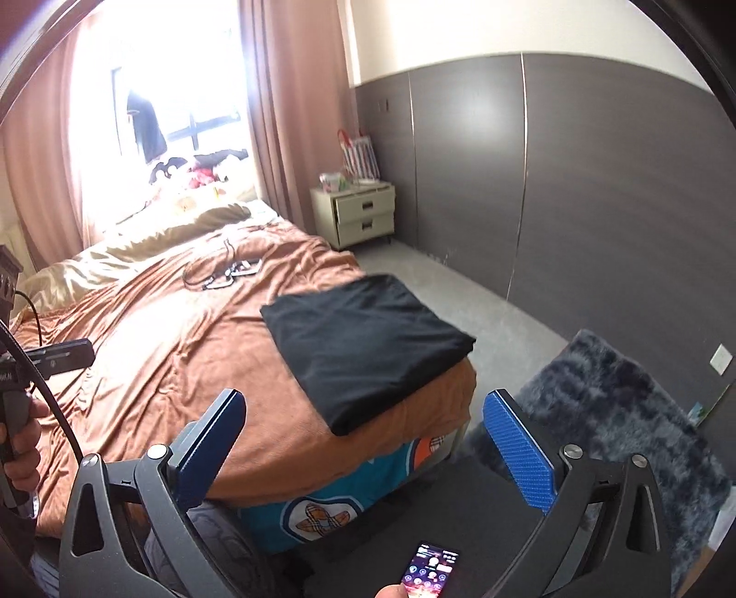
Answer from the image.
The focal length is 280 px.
Please tell me whether the surface at [204, 287] or the surface at [232, 464] is farther from the camera.

the surface at [204, 287]

camera to the surface at [288, 402] distance pls

385 millimetres

What's the 3D distance the surface at [204, 287] to the surface at [288, 402]?

467 millimetres

i need the depth for the surface at [243, 388]

399 millimetres

Depth to the surface at [354, 275], please.

669 millimetres

does the camera sit more than 560 millimetres from the surface at [273, 240]

yes

Determine the distance from the surface at [243, 388] to the surface at [354, 275].

369 millimetres

